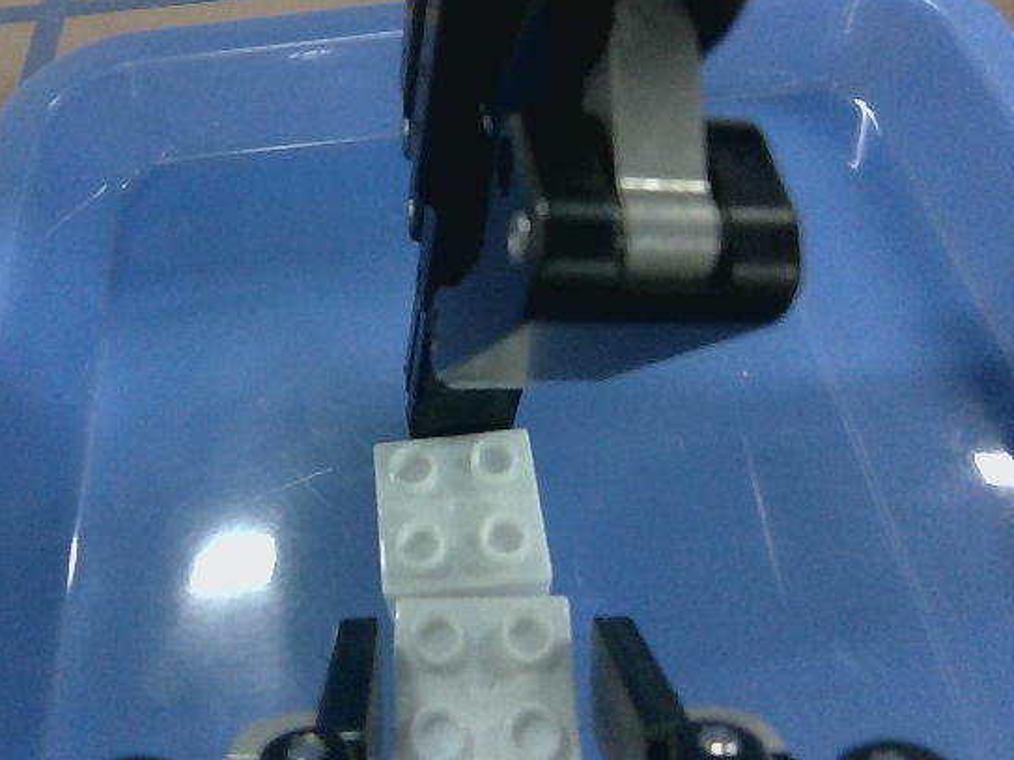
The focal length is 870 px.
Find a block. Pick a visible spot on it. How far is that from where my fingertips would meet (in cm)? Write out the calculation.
Where the fingertips would meet: pixel (484, 669), depth ≈ 16.0 cm
Block: pixel (484, 663), depth ≈ 15.1 cm
Ahead = object depth - fingertip depth = 15.1 - 16.0 = -0.9 cm
Right of the fingertips ≈ -0.1 cm
Down from the fingertips ≈ -0.4 cm
Straight-line distance = √(ahead² + right² + down²) = √((-0.9)² + (-0.1)² + (-0.4)²) = 1.0 cm
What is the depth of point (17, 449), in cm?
19.1
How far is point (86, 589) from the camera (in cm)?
18.7
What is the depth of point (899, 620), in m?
0.171
